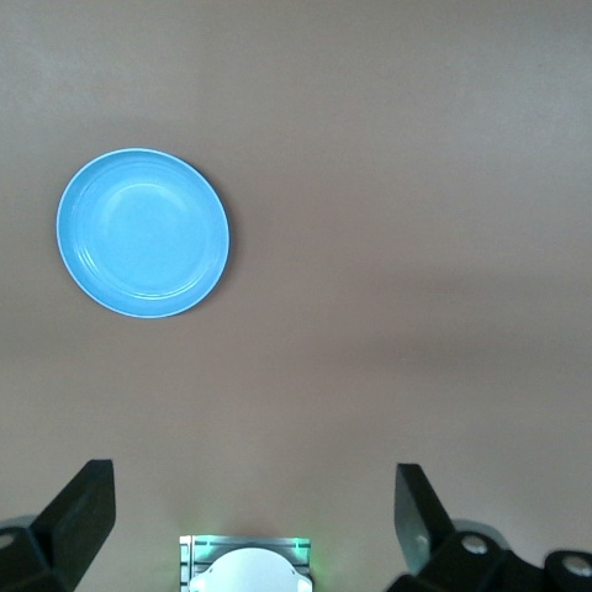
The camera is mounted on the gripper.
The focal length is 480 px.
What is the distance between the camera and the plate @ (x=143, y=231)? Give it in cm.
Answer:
Maybe 56.8 centimetres.
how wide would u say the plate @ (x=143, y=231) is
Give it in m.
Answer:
It measures about 0.198 metres.
